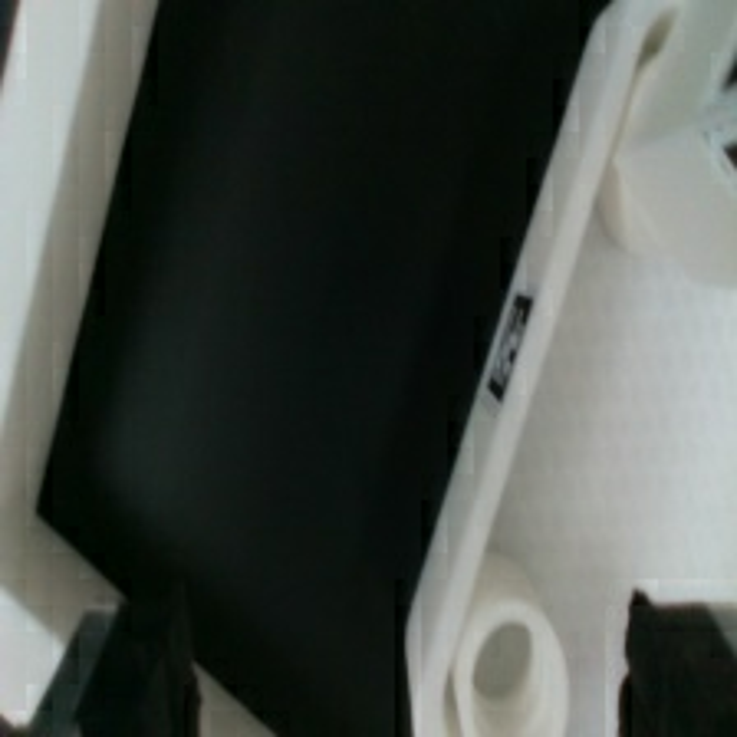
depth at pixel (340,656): 185 millimeters
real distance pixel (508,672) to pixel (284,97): 136 millimeters
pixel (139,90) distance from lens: 175 millimeters
